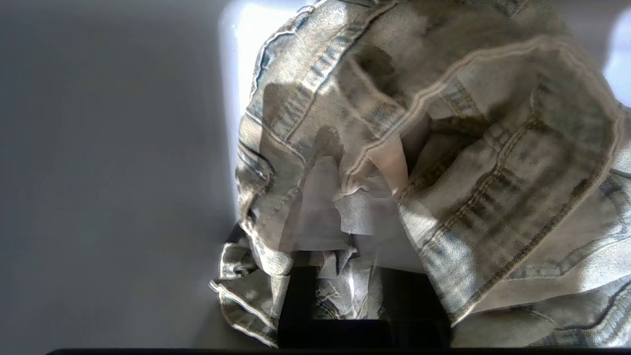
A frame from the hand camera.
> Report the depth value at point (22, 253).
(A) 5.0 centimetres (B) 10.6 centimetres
B
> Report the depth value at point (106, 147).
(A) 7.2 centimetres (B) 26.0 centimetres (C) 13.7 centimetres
C
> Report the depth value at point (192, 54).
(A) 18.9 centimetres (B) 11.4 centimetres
A
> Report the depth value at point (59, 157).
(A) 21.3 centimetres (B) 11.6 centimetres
B
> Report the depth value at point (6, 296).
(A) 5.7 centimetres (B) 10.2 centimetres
B
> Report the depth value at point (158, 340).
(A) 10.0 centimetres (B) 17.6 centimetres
B
